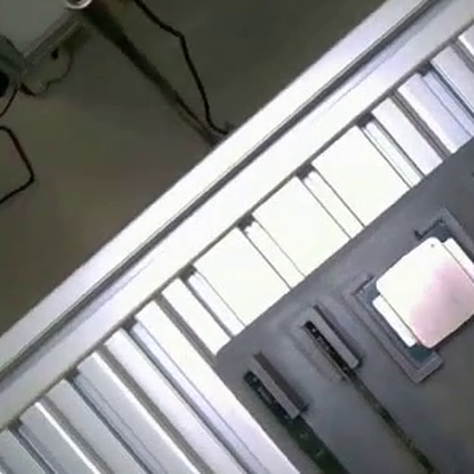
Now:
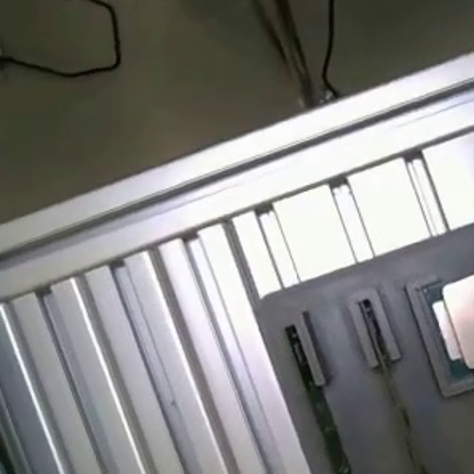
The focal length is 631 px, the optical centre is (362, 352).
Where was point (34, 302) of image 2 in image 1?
[10, 437]
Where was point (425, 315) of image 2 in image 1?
[369, 314]
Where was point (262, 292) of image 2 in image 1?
[214, 350]
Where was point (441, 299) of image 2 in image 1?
[378, 294]
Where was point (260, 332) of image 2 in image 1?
[227, 387]
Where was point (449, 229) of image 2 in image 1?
[364, 225]
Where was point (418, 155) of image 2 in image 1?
[310, 168]
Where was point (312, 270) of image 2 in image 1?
[252, 312]
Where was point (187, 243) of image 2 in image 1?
[129, 330]
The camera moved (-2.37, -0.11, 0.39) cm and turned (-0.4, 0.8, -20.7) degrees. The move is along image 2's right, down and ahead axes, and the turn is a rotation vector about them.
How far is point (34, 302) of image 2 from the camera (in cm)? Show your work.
Match in image 1: (10, 437)
Lens distortion: small
With the camera's turn undone = (10, 437) rotated by (0.4, -0.8, 20.7) degrees = (-8, 301)
Disparity in x = -8 - 34 = -42 px
Pixels from centre = -8 - 362 = -370 px
Depth = (focal length * move right - pixels from centre * move ahead) / disparity = (631 * (-2.37) - (-370) * 0.39) / (-42) = (-1495.47 - (-144.3)) / (-42) = -1351.17 / (-42) = 32.2 cm
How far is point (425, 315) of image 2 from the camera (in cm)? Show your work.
Match in image 1: (369, 314)
Lens distortion: small
With the camera's turn undone = (369, 314) rotated by (0.4, -0.8, 20.7) degrees = (374, 313)
Disparity in x = 374 - 425 = -51 px
Pixels from centre = 374 - 362 = 12 px
Depth = (focal length * move right - pixels from centre * move ahead) / disparity = (631 * (-2.37) - 12 * 0.39) / (-51) = (-1495.47 - 4.68) / (-51) = -1500.15 / (-51) = 29.4 cm
